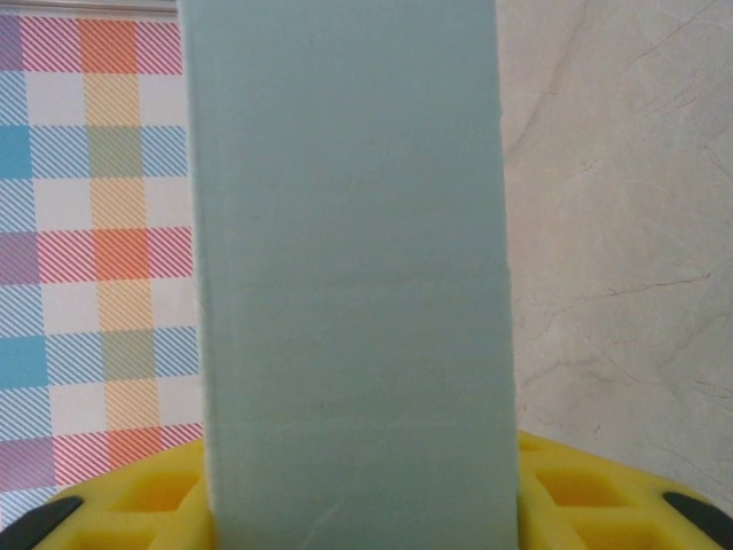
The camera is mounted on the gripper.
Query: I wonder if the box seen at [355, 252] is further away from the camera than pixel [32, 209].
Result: no
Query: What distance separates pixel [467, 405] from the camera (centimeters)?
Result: 6.0 centimeters
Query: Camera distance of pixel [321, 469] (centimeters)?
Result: 6.0 centimeters
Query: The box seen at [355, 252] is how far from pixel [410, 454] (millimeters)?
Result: 28 millimeters
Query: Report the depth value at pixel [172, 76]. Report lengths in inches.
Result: 30.4 inches
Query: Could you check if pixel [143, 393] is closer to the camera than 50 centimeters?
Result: no
